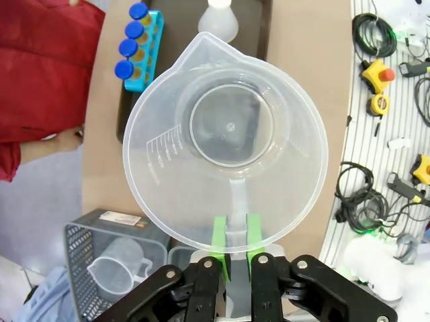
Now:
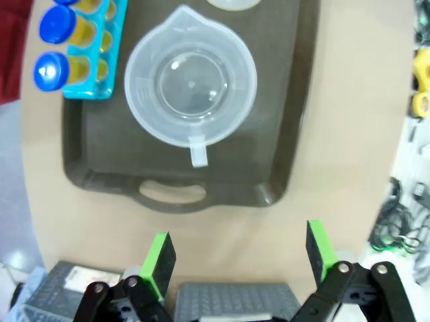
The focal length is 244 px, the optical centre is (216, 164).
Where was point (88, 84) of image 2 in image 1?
[140, 82]
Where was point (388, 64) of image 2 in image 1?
[327, 69]
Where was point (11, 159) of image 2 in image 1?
[44, 168]
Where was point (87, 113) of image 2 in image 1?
[134, 102]
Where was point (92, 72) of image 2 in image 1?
[142, 76]
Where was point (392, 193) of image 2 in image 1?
[365, 181]
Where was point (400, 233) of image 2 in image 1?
[378, 217]
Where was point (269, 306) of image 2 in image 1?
hidden
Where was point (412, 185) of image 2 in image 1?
[384, 174]
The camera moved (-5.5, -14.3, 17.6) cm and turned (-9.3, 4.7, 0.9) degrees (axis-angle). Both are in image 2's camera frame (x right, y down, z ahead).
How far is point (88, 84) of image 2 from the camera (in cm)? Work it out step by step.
Match in image 1: (140, 82)
Lens distortion: too large to triangulate
Depth by eye ≈ 21.1 cm
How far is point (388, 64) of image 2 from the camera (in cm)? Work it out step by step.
Match in image 1: (327, 69)
Lens distortion: too large to triangulate
Depth by eye ≈ 28.8 cm
